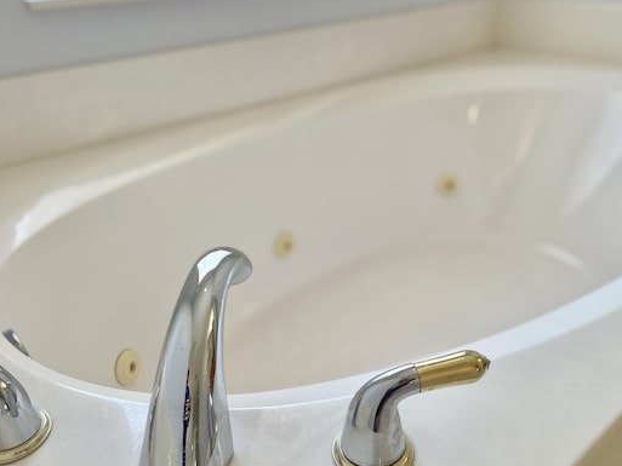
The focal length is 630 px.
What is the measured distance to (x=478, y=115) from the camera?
70.0 inches

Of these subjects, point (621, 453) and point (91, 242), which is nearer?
point (621, 453)

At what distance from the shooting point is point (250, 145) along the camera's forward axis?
1432 mm

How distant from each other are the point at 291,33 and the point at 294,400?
3.77 ft

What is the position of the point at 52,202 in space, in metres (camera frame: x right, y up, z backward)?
(-0.47, 0.06, -1.15)

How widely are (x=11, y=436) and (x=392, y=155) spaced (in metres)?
1.27

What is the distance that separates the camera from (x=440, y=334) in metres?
1.40

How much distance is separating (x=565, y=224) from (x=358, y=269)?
58 centimetres

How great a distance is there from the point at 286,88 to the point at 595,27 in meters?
1.01

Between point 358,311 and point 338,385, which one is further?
point 358,311

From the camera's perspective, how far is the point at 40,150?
1.31 meters

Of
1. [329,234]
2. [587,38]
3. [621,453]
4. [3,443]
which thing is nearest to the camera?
[3,443]

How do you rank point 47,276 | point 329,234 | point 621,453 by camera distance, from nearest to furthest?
point 621,453 < point 47,276 < point 329,234

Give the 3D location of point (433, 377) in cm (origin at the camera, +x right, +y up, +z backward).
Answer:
(10, -12, -53)

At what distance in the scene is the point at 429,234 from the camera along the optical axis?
1.77 m

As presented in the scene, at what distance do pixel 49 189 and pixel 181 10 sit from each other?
507 mm

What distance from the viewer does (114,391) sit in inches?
28.0

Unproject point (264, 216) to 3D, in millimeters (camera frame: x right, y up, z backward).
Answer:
(-109, 40, -1488)

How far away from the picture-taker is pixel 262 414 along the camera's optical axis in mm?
657

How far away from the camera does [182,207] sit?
1334 millimetres

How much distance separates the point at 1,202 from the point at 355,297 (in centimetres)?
80

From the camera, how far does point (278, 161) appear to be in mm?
1492

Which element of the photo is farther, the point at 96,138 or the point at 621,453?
the point at 96,138
